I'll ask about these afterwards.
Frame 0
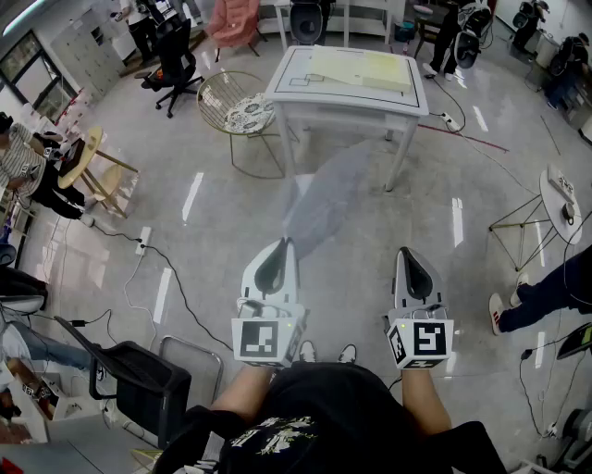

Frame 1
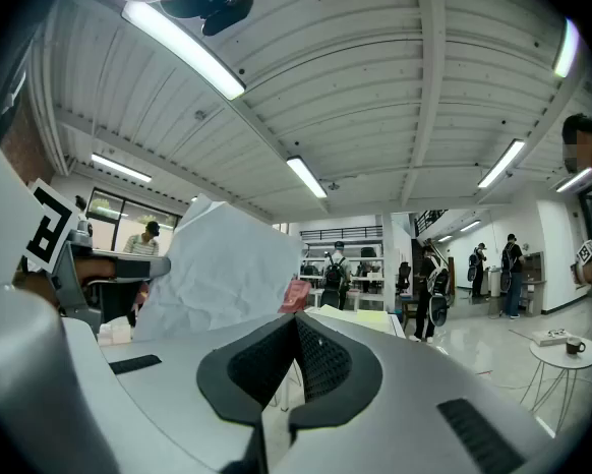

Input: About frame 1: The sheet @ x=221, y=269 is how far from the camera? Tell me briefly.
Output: Roughly 0.21 metres.
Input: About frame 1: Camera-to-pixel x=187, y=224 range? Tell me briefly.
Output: Looks like 0.19 metres.
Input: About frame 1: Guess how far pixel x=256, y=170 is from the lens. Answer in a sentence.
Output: I'd say 2.67 metres.
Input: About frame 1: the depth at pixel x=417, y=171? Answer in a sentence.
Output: The camera is 1.96 metres from pixel x=417, y=171.
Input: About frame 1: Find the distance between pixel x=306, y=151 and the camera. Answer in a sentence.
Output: That's 2.16 metres.
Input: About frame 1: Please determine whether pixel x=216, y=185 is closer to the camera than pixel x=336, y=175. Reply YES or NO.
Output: NO
